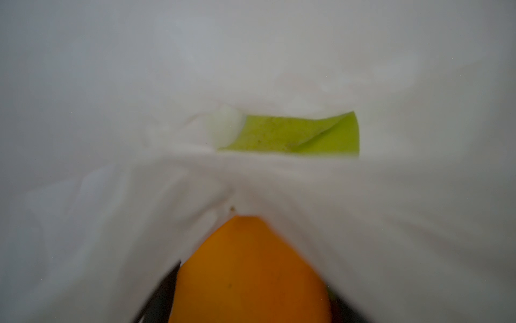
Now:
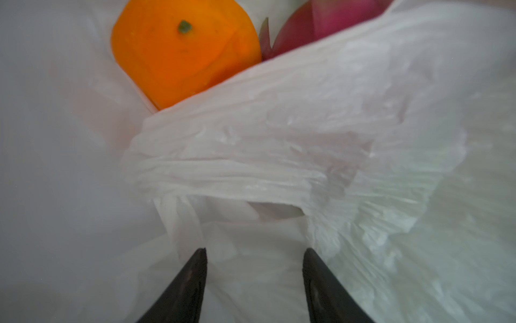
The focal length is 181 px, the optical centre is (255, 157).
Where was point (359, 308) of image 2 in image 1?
moved
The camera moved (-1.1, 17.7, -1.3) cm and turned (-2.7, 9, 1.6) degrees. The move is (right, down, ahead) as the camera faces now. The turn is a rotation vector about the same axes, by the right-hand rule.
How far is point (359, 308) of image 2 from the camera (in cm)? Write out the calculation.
Same point in image 1: it moved, so can't triangulate
Depth ≈ 5.9 cm
